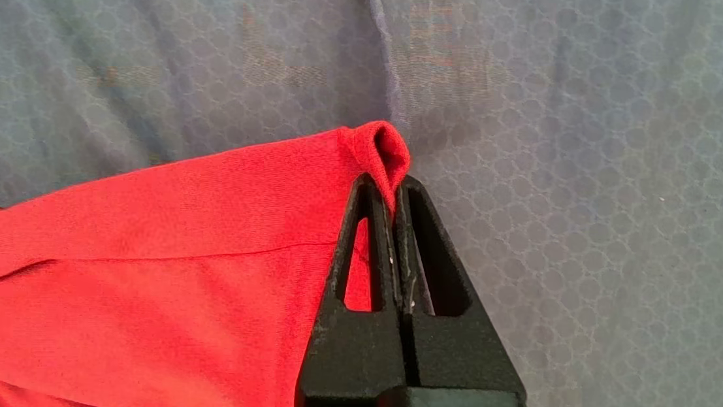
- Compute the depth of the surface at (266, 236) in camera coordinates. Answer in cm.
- 14.0cm
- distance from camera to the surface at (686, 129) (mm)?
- 152mm
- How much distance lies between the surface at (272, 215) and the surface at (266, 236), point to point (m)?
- 0.008m
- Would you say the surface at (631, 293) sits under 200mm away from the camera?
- Yes
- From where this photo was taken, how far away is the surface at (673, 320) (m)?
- 0.154m
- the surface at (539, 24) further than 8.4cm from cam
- Yes
